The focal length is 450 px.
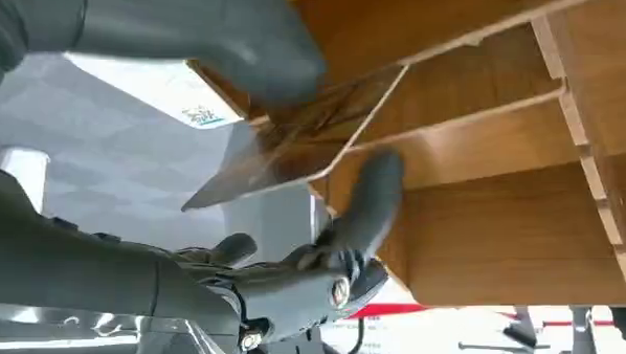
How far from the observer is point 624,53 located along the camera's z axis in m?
0.163

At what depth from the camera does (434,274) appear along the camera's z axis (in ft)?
0.763

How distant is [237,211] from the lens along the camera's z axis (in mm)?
1221

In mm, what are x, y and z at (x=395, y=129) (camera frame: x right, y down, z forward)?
(27, -16, 151)

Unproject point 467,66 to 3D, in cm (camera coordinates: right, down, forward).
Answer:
(4.8, -3.5, 14.4)

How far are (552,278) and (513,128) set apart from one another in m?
0.067

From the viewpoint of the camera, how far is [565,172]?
0.700ft

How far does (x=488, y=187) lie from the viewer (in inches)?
9.10

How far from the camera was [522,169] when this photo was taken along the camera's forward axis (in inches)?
8.78

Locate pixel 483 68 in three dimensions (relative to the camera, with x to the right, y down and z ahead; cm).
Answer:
(5.2, -3.3, 14.0)

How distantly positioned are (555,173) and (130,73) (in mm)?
217

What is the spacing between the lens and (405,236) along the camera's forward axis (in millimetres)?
248

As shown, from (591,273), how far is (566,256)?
11mm

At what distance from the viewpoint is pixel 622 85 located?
17.3 centimetres

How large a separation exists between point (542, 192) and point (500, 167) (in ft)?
0.071

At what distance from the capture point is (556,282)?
0.659 ft
